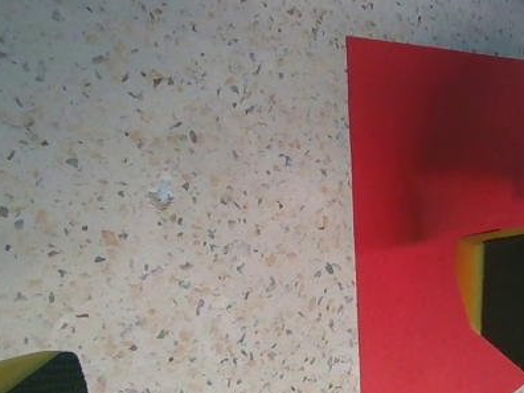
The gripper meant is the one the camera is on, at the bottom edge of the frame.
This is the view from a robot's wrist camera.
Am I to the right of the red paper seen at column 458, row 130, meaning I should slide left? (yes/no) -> no
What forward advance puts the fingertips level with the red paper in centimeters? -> 16.7
